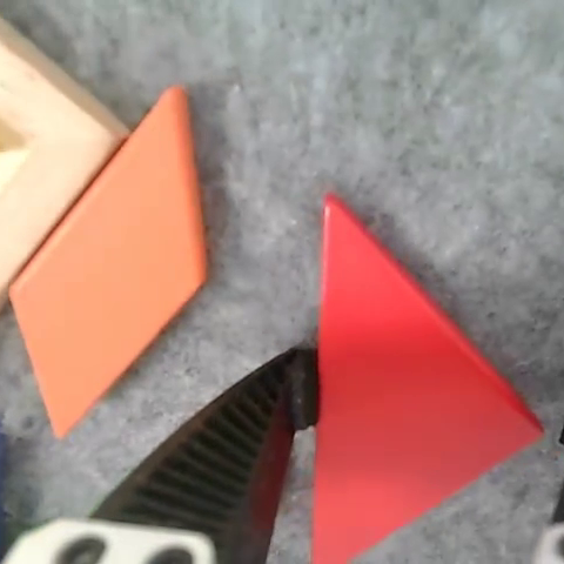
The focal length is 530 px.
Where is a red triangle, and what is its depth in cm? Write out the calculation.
Location: (421, 416)
Opposite edges: (320, 379), (508, 384)
Span in the image = sqrt((508 - 320)^2 + (384 - 379)^2) = 188 px
True span ≈ 3.8 cm
Depth = focal length * true span / span in the image = 530 * 3.8 / 188 = 10.7 cm
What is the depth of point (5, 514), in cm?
12.8
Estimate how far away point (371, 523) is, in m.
0.125
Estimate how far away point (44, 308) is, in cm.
9.9
